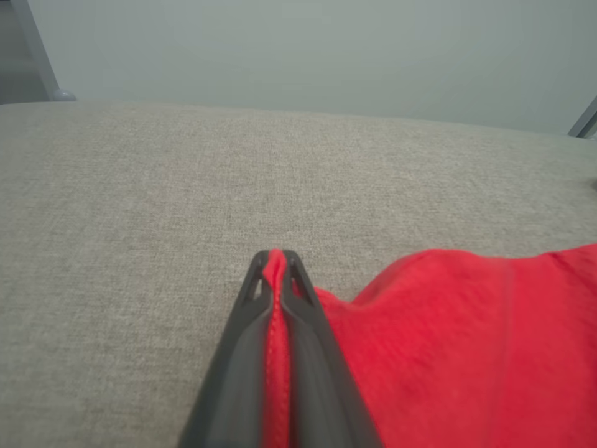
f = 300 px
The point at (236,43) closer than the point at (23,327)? no
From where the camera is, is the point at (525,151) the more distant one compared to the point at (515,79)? no
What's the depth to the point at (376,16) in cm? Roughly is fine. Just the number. 46
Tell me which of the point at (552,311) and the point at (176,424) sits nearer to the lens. point at (176,424)
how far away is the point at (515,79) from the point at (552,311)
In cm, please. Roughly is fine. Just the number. 57
